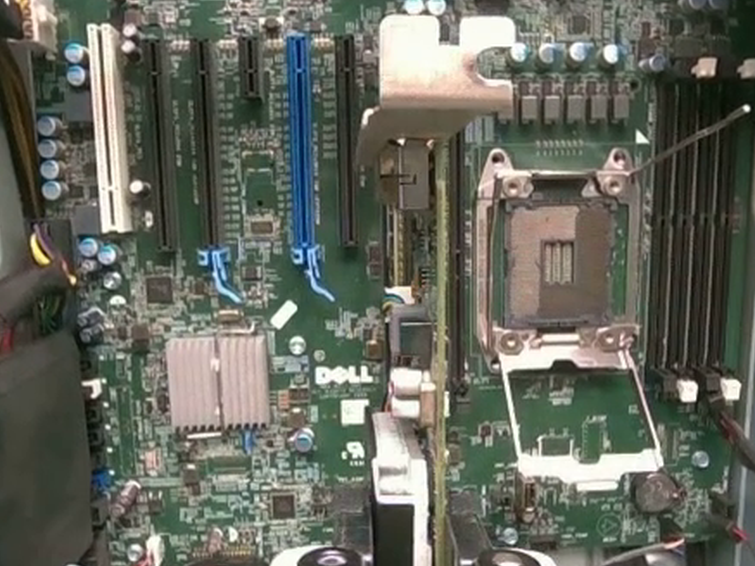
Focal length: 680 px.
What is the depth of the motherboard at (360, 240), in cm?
30.9
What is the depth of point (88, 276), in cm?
30.5
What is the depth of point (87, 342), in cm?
30.8
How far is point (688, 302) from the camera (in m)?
0.319
